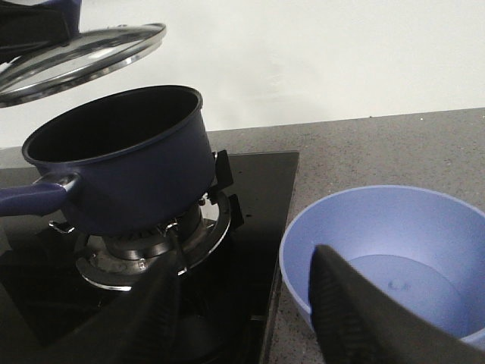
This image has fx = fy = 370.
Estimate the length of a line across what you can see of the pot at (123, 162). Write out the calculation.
Real size ≈ 15.6 cm
Opposite edges: (37, 180), (209, 145)
Size in the image = √((209 − 37)² + (180 − 145)²) = 176 px
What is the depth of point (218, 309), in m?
0.32
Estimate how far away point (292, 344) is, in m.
0.29
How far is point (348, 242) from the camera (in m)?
0.33
